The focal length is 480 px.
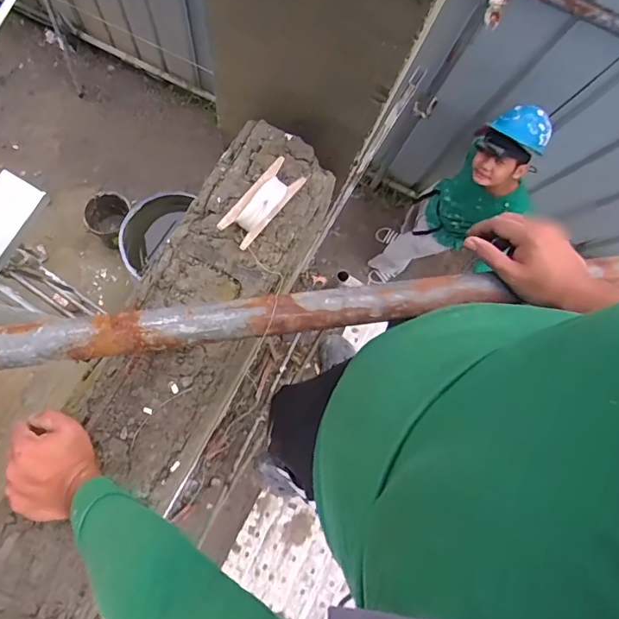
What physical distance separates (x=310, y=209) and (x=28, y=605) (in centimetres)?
65.7

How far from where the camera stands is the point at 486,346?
0.421 meters

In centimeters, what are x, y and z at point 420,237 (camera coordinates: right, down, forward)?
(54.6, -38.5, 254.9)

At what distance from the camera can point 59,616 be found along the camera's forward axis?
2.141 feet

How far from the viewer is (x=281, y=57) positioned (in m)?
0.652

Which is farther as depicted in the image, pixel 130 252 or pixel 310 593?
pixel 130 252

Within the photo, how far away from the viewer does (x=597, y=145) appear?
2018mm

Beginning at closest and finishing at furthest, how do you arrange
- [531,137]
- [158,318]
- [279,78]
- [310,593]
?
[158,318]
[279,78]
[310,593]
[531,137]

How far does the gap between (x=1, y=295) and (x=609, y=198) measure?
246.0 cm

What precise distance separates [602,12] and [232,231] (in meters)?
1.379

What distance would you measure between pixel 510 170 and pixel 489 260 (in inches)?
49.68

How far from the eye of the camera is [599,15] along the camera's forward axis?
4.650ft

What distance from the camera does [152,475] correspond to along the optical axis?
680 mm

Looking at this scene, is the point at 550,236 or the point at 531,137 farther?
the point at 531,137

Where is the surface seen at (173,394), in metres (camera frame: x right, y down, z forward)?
(-0.196, 0.116, 0.687)

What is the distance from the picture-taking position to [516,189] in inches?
74.62

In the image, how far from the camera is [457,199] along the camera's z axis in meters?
2.106

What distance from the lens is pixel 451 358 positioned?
1.418 feet

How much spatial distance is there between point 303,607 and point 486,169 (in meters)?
1.459

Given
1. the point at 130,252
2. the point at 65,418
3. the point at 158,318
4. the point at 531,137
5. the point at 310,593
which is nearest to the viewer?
the point at 158,318

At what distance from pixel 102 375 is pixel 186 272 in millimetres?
191

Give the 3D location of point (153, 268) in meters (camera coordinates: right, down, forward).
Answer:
(-0.242, -0.063, 0.710)

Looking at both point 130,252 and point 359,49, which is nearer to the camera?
point 359,49
